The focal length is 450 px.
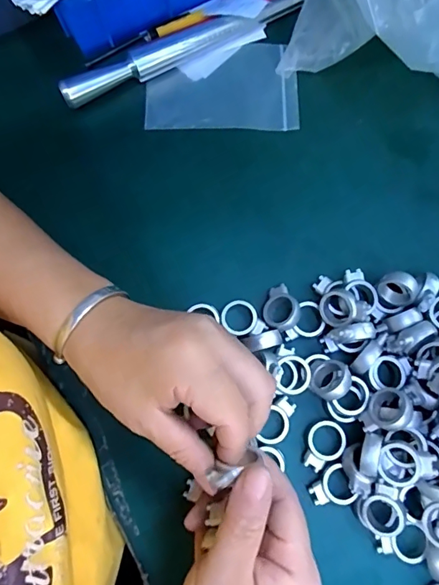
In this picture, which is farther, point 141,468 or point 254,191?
point 254,191

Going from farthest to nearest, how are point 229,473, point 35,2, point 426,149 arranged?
point 426,149
point 35,2
point 229,473

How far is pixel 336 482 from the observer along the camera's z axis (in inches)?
11.90

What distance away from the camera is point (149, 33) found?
37.2cm

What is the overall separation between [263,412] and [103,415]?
0.134 meters

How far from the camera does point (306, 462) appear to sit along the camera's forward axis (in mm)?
303

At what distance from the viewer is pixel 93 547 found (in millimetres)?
275

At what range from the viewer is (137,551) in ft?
0.986

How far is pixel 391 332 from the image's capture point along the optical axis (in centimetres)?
31.0

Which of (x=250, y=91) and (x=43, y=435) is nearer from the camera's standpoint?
(x=43, y=435)

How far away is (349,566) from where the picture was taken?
30.0 centimetres

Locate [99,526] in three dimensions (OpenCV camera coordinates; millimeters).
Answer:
(-73, 144, 282)

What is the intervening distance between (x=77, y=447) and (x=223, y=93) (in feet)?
0.950

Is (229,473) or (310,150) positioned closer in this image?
(229,473)

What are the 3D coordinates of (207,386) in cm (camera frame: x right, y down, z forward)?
(-0.5, 4.5, 21.6)

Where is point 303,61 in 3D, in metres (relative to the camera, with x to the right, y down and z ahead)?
(0.069, -0.189, 0.360)

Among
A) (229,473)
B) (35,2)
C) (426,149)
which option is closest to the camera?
(229,473)

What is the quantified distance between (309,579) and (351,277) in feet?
0.608

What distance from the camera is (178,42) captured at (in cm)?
36.0

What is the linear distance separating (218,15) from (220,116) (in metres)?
0.082

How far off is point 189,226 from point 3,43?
23.6 cm

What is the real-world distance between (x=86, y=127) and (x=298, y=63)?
18.3cm

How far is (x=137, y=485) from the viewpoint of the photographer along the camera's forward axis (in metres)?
0.312
